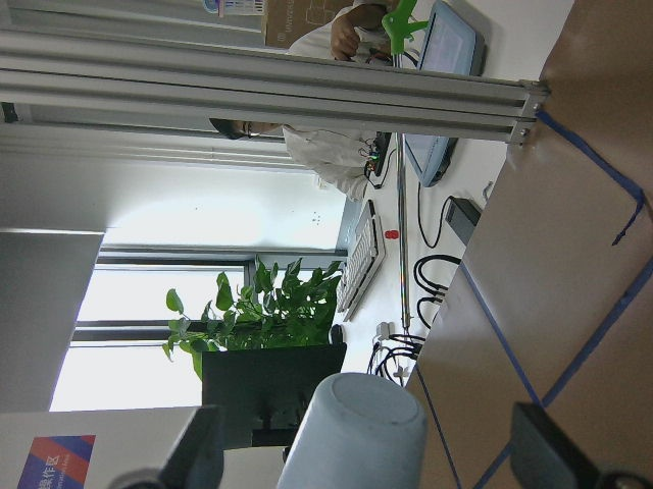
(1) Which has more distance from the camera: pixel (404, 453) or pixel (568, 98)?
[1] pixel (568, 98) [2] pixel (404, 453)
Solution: 1
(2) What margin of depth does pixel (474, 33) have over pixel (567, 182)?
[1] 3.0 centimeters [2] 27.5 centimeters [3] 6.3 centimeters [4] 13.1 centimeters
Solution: 2
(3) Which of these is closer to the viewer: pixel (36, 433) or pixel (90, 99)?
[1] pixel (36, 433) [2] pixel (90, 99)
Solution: 2
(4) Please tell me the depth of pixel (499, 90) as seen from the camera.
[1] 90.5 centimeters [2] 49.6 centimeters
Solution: 2
